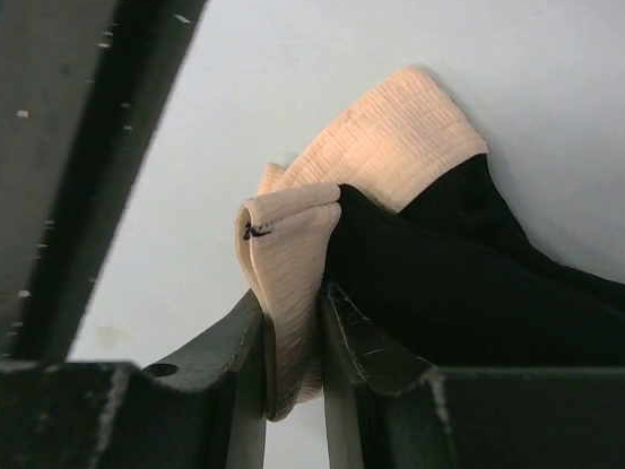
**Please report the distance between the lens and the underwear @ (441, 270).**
around 13.0 cm

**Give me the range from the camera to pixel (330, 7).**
around 14.7 cm

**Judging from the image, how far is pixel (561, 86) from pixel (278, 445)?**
around 17.0 cm

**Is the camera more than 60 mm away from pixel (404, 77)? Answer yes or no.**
yes

